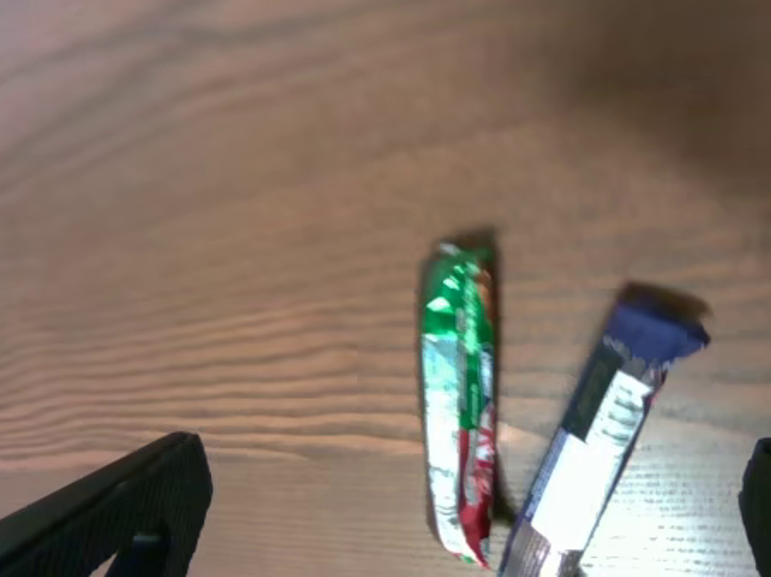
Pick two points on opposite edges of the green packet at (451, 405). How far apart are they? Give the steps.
Real span ≈ 3.1 cm
Edge pixels: (423, 405), (493, 405)
Apparent span = 493 - 423 = 70 px
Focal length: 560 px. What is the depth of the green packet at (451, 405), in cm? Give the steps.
Depth = focal length × real span / apparent span = 560 × 3.1 / 70 = 24.8 cm
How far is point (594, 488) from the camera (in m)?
0.211
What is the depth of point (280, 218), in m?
0.298
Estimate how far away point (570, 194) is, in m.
0.240
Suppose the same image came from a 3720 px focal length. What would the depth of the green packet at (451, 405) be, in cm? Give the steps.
Depth = focal length × real span / apparent span = 3720 × 3.1 / 70 = 164.7 cm
